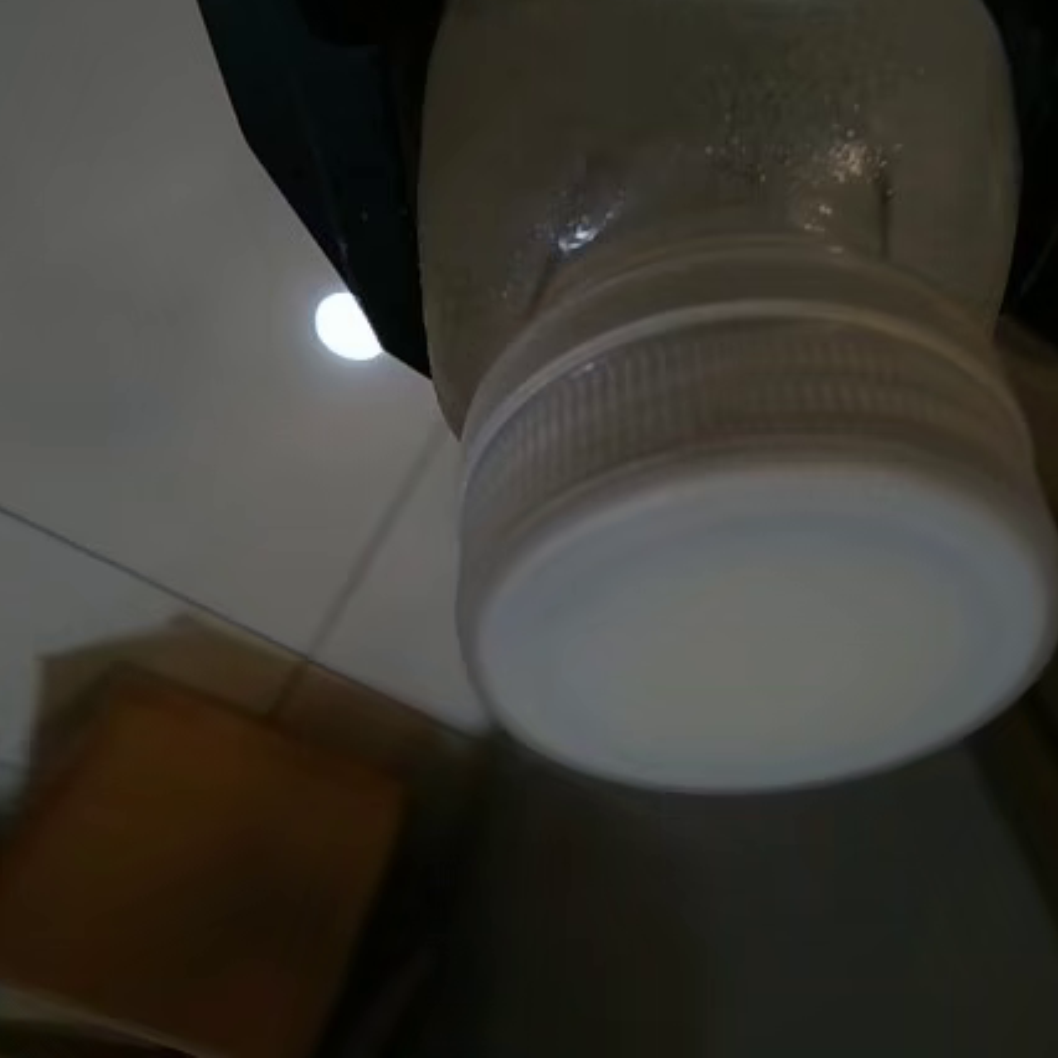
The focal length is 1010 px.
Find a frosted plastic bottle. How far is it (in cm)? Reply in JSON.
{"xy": [761, 550], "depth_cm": 6.0}
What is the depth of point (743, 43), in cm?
6.8
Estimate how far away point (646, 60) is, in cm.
6.9
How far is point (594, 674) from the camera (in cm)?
6.8
